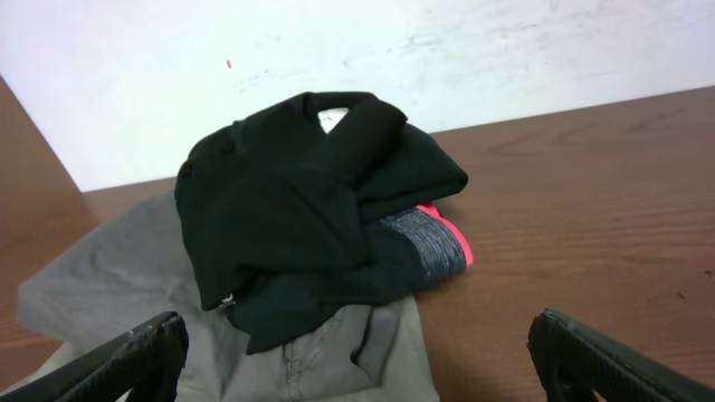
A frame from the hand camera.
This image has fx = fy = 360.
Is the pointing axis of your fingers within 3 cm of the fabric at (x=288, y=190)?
No.
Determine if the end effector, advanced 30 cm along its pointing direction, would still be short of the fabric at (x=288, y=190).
No.
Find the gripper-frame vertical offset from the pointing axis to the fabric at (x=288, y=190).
Down 3.2 cm.
